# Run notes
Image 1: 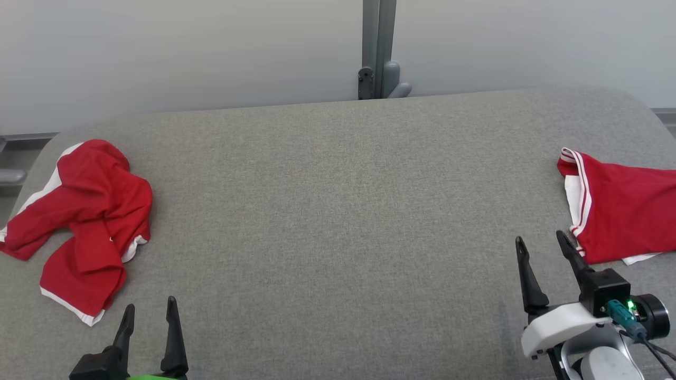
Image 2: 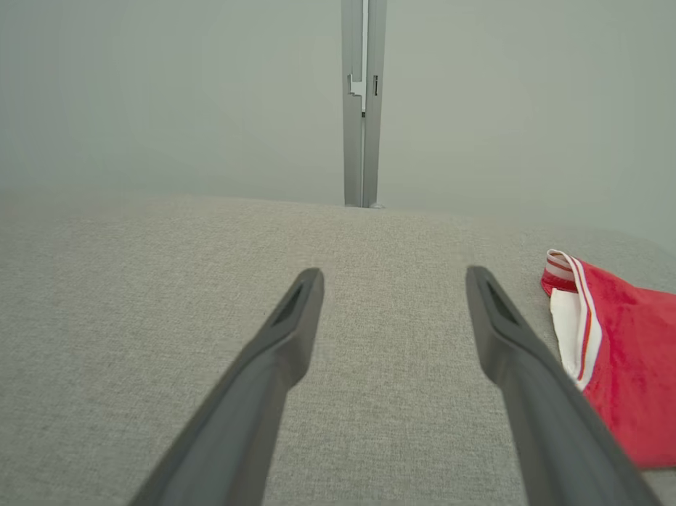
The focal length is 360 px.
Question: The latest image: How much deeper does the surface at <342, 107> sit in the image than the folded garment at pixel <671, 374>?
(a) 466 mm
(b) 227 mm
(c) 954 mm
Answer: a

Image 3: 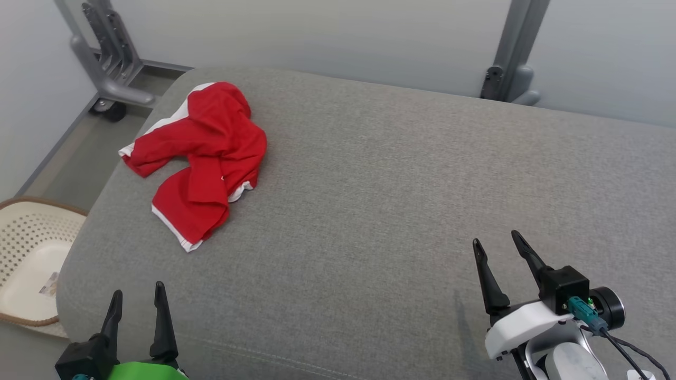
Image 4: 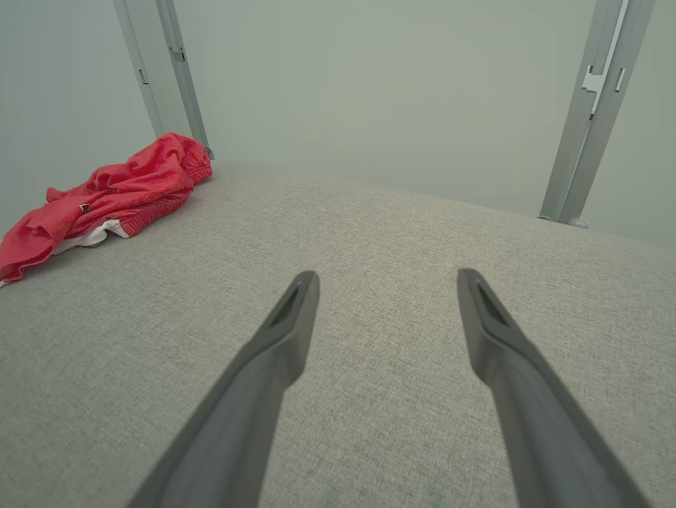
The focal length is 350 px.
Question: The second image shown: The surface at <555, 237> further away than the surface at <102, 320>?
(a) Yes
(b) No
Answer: a

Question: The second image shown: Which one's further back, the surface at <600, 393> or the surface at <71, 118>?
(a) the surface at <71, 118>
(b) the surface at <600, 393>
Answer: a

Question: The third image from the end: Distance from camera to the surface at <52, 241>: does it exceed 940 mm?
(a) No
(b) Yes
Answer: a

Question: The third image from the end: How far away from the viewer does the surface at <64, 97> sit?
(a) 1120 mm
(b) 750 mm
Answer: b

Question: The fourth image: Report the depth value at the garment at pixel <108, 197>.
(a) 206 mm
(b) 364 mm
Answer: b

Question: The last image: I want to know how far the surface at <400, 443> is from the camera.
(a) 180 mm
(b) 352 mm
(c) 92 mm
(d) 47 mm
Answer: a

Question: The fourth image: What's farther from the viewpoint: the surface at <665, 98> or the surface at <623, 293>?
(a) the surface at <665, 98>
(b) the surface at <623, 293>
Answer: a

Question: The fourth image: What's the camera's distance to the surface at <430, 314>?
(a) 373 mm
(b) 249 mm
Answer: b

